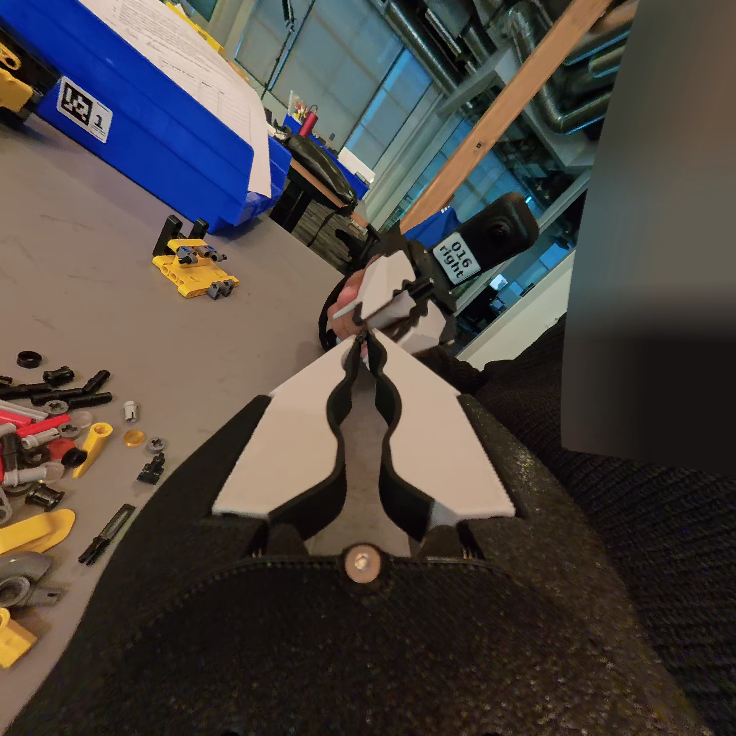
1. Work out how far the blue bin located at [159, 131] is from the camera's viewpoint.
I'd say 11.3 inches.
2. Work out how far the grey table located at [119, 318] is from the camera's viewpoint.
I'd say 7.5 inches.
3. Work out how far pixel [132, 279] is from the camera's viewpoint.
I'd say 8.6 inches.
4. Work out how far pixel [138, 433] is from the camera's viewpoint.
I'd say 5.8 inches.
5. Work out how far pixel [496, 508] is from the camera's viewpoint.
I'd say 2.6 inches.
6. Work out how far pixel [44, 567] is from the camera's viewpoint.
I'd say 3.8 inches.
